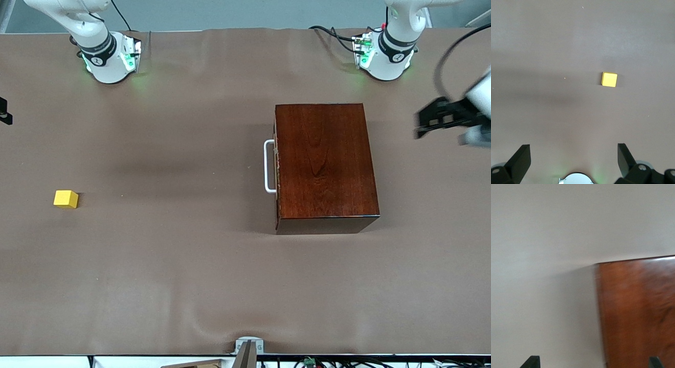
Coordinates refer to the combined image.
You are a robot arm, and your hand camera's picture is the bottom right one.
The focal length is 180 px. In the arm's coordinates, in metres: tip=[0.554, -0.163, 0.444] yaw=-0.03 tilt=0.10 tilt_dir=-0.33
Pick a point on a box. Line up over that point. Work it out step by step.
Box: pixel (656, 322)
Spot straight below the gripper: (590, 299)
Offset right in the image ≈ 0.147 m
Offset up in the image ≈ -0.030 m
Image right, in the arm's axes = (cos(yaw), sin(yaw)) = (cos(-0.03), sin(-0.03)) = (1.000, -0.030)
Image up, in the arm's axes = (-sin(yaw), cos(yaw)) = (0.030, 1.000)
Move = offset right × image right + offset up × image up = 0.147 × (1.000, -0.030) + (-0.030) × (0.030, 1.000) = (0.146, -0.034) m
New position = tip + move = (0.554, -0.163) + (0.146, -0.034) = (0.700, -0.197) m
Distance to move = √(0.146² + (-0.034)²) = 0.150 m
Lined up to begin with (within 0.02 m)? 0.150 ≥ 0.02, so no
